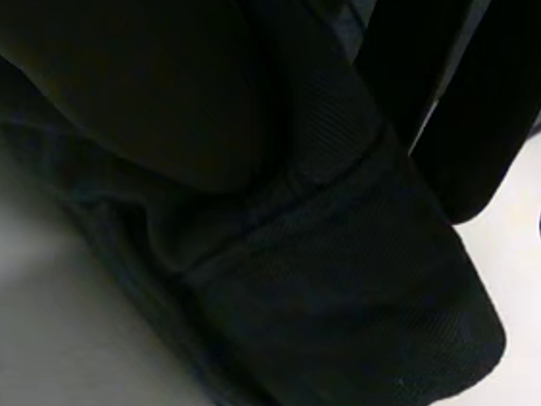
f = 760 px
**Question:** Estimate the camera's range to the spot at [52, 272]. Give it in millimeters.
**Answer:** The spot at [52, 272] sits about 177 millimeters away.

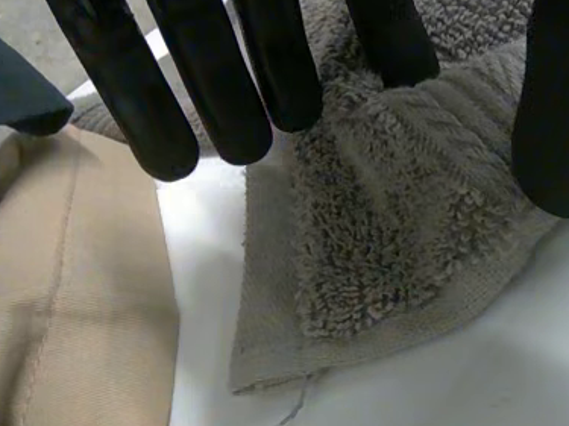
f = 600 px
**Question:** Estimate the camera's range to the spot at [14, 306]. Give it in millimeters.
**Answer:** The spot at [14, 306] sits about 151 millimeters away.

